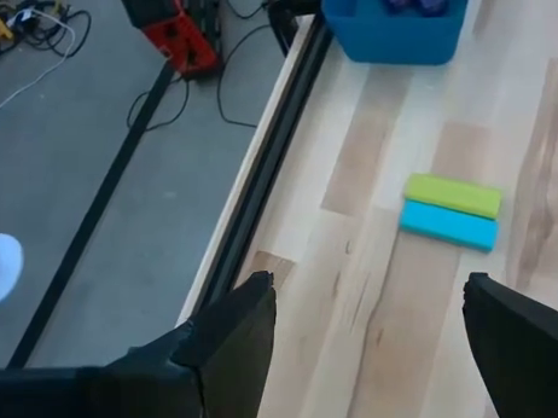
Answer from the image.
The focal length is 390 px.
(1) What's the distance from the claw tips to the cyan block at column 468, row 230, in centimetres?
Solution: 23 cm.
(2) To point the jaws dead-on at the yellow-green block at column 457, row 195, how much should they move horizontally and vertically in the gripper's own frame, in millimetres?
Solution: Right 90 mm, down 35 mm.
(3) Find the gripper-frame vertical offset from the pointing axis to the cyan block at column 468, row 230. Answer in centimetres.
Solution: Down 6 cm.
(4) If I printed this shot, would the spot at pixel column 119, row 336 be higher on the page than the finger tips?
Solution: No.
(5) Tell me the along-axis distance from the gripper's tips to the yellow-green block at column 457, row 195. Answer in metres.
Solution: 0.22 m.
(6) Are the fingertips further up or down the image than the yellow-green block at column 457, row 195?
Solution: Down.
